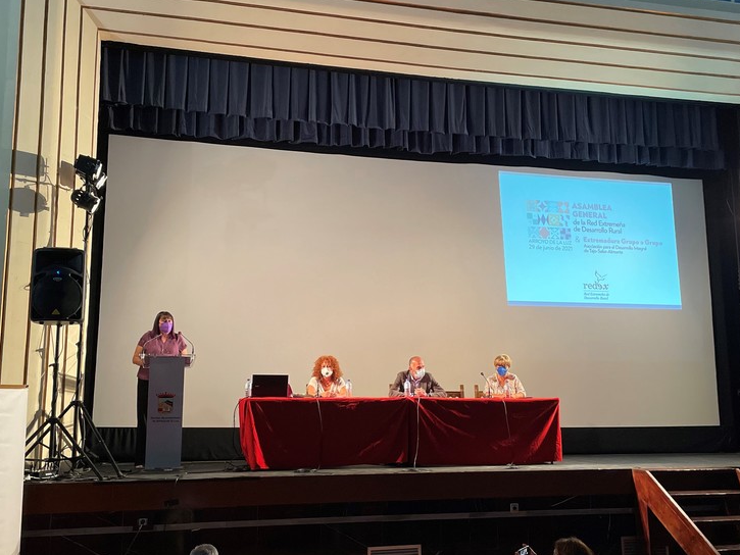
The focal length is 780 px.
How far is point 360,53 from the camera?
746 cm

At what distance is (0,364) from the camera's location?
5.57 meters

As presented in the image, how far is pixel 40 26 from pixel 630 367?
271 inches

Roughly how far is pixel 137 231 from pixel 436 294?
318 cm

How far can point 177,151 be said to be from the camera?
791 centimetres

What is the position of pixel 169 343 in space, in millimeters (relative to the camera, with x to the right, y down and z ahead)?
(-1581, 521, 6090)

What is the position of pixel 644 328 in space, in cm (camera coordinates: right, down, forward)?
(314, 58, 892)

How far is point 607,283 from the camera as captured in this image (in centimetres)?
870

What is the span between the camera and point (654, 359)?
892 centimetres

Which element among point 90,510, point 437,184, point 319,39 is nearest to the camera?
point 90,510

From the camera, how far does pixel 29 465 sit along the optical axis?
5577mm

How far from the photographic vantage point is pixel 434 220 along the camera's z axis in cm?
854

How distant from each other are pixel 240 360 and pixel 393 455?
235 cm

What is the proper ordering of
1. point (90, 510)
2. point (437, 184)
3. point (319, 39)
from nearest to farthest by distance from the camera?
point (90, 510) → point (319, 39) → point (437, 184)

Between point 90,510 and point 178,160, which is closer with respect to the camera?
point 90,510

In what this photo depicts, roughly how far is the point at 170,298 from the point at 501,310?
3.54 metres

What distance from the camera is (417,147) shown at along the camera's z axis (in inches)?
329

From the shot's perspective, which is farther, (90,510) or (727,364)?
(727,364)

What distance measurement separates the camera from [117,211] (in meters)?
7.65

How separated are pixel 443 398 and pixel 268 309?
8.12ft

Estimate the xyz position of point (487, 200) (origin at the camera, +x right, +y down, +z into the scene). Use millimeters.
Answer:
(1316, -864, 8742)

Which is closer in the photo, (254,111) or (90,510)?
(90,510)

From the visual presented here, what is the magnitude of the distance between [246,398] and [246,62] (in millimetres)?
3653
